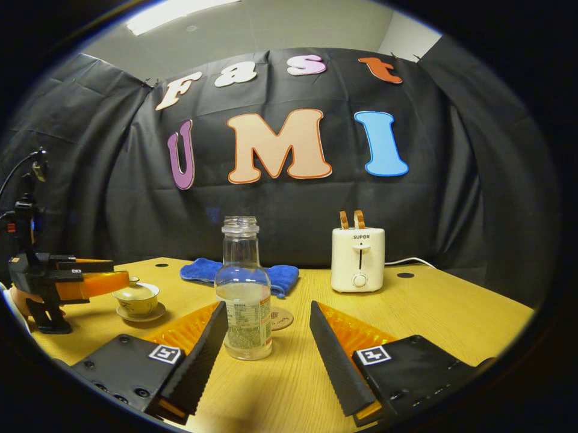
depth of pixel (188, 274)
Around 47.1 centimeters.
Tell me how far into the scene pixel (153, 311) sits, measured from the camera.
Around 22.3 centimeters.
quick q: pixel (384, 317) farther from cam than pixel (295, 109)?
No.
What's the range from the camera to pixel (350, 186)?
Around 61.0 centimeters.
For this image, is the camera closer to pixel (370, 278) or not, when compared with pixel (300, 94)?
Yes.
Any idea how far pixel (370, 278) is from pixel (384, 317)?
Around 12.3 centimeters.
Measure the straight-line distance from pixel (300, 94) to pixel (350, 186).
Around 49.6 centimeters.
